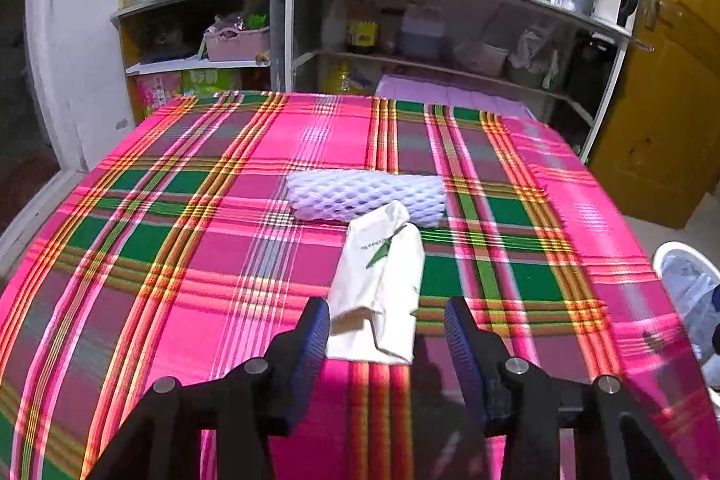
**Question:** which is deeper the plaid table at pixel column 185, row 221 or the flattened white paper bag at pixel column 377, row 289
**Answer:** the plaid table

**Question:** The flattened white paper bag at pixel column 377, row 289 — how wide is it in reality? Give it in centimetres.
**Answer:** about 4.9 cm

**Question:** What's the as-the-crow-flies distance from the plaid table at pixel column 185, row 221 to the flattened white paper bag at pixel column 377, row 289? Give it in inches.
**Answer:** about 6.3 in

